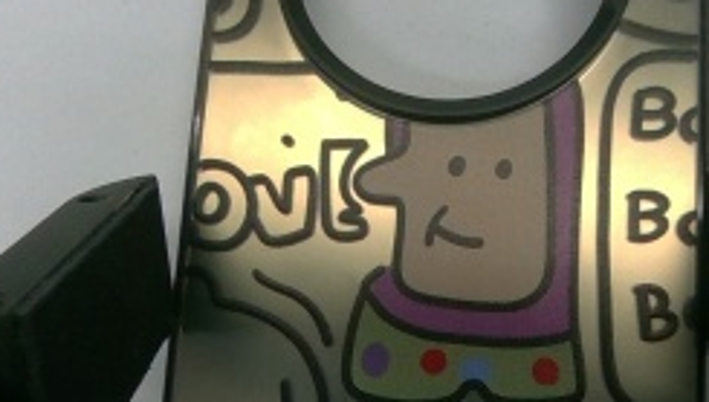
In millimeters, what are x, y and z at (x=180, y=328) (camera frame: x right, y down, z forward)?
(-24, 18, 89)

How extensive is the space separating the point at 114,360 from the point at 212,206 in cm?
2.5

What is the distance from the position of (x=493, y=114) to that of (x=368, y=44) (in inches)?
1.34

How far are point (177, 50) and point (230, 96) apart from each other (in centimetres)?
3.1

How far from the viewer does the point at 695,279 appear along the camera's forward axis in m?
0.08

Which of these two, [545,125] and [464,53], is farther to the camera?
[464,53]

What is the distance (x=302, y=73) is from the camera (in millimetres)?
92

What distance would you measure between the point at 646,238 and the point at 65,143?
0.330 feet

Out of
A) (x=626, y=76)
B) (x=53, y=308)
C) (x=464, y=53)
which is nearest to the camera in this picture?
(x=53, y=308)

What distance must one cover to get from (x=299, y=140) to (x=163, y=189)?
3.6cm

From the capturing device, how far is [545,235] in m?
0.08

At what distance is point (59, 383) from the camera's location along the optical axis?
0.214 ft

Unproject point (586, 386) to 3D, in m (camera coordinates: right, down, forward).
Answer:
(0.030, 0.024, 0.080)

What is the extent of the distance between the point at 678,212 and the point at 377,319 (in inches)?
1.70

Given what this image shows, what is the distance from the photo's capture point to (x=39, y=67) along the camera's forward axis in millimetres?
122

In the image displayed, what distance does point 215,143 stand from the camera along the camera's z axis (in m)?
0.09

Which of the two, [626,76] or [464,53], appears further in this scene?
[464,53]

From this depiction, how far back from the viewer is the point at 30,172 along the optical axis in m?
0.12

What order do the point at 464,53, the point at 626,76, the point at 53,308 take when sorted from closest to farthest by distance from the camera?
the point at 53,308, the point at 626,76, the point at 464,53

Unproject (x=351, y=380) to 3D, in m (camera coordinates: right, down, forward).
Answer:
(0.000, 0.024, 0.084)

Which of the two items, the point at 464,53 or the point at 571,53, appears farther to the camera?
the point at 464,53

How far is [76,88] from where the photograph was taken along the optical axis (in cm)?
12.0

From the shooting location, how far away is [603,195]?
0.277 feet
